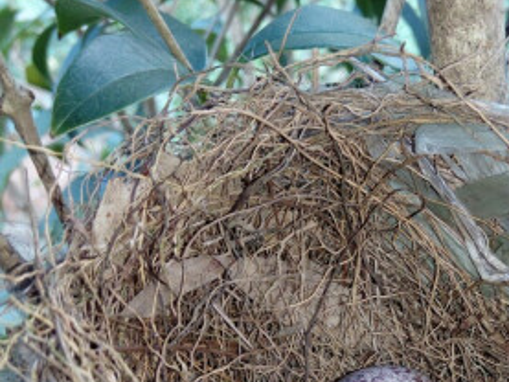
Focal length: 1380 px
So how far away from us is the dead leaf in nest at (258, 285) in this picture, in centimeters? 27 centimetres
